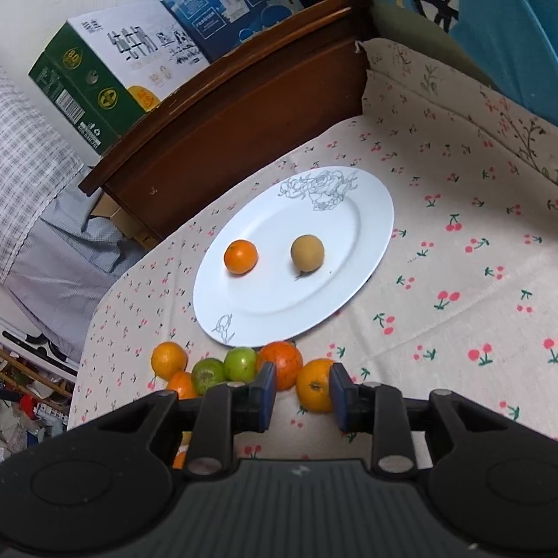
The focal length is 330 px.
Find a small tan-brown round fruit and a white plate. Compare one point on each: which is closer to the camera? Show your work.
Small tan-brown round fruit: pixel (307, 249), depth ~ 24.6 cm
White plate: pixel (343, 205), depth ~ 28.6 cm
Comparison: 24.6 < 28.6
Answer: small tan-brown round fruit
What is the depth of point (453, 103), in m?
0.209
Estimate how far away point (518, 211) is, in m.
0.189
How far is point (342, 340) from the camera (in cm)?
21.3
